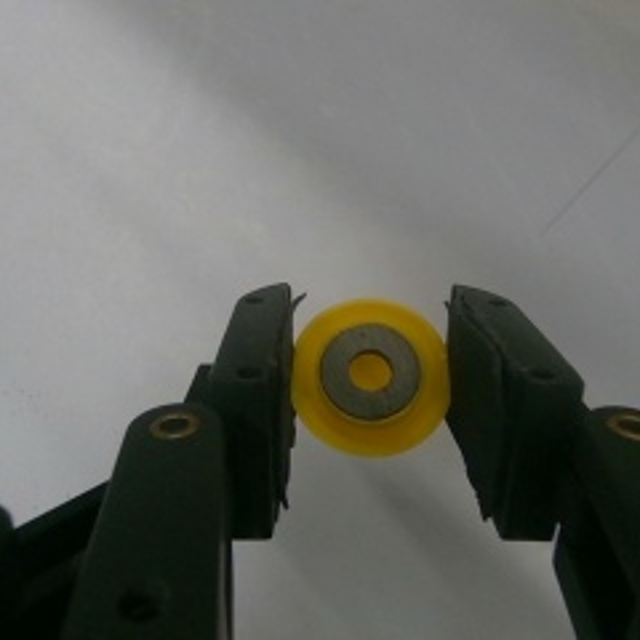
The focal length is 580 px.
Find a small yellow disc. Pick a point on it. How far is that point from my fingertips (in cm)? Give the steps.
Where the fingertips would meet: at (369, 364), depth ≈ 11.2 cm
Small yellow disc: at (369, 385), depth ≈ 9.5 cm
Forward = object depth - fingertip depth = 9.5 - 11.2 = -1.7 cm
Right of the fingertips ≈ -0.1 cm
Down from the fingertips ≈ 0.2 cm
Distance = sqrt(forward^2 + right^2 + down^2) = sqrt((-1.7)^2 + (-0.1)^2 + 0.2^2) = 1.7 cm
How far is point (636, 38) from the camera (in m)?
0.18
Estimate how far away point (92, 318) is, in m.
0.16
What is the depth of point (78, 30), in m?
0.20
